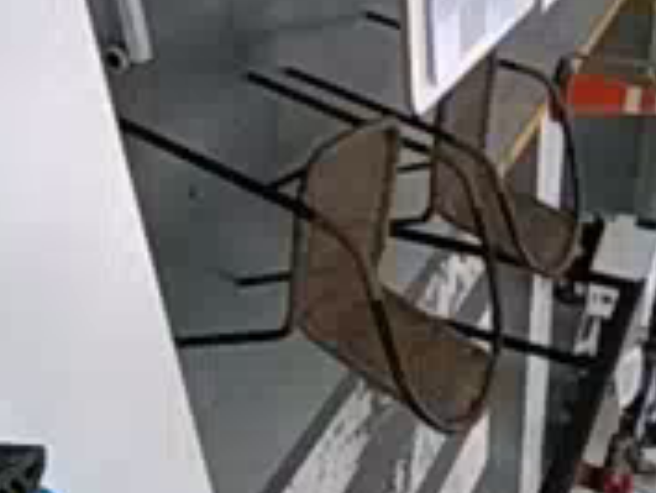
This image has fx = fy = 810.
Depth reading at the spot at pixel column 183, row 53? Give it in metres.
=> 1.77 metres
How far from the camera would you say the spot at pixel column 487, row 305 is? Give it in metres.
=> 4.44 metres
If you measured straight from the spot at pixel column 487, row 305 to the spot at pixel column 502, row 202 with a ruler, what would you get? Give it in metres.
=> 2.55 metres
Would you say the spot at pixel column 213, row 357 or the spot at pixel column 194, row 50 is farther from the camera?
=> the spot at pixel column 213, row 357
